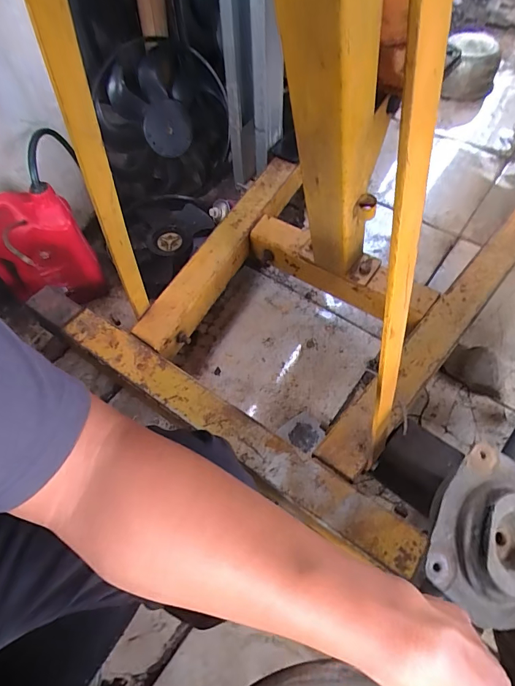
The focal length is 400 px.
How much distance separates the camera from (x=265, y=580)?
222 millimetres

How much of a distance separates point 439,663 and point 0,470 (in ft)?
0.821

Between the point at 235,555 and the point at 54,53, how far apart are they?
420 mm

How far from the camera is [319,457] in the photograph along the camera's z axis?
1.982 feet

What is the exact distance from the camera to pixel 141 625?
0.634m

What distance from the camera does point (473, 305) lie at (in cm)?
73.7

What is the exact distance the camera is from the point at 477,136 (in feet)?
4.404

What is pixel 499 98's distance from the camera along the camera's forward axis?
1.343m

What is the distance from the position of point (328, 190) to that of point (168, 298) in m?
0.358

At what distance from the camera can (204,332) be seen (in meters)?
0.896

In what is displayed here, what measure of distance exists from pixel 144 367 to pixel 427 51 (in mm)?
599

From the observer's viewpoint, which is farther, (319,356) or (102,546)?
(319,356)

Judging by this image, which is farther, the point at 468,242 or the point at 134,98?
the point at 468,242

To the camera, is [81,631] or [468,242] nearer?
[81,631]

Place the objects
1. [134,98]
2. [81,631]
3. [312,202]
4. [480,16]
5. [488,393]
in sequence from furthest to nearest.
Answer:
1. [480,16]
2. [134,98]
3. [488,393]
4. [312,202]
5. [81,631]

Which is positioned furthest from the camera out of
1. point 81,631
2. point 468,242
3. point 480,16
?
point 480,16

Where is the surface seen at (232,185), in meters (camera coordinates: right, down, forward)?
(-0.069, -0.436, 1.110)

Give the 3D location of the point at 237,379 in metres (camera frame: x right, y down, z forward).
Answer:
(-0.042, 0.077, 0.850)

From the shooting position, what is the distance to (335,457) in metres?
0.608

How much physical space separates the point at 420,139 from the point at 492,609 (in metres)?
0.360

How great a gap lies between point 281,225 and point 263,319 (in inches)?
8.28

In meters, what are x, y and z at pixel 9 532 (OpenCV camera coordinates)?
(-0.200, 0.153, 0.322)

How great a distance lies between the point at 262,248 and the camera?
0.847 metres
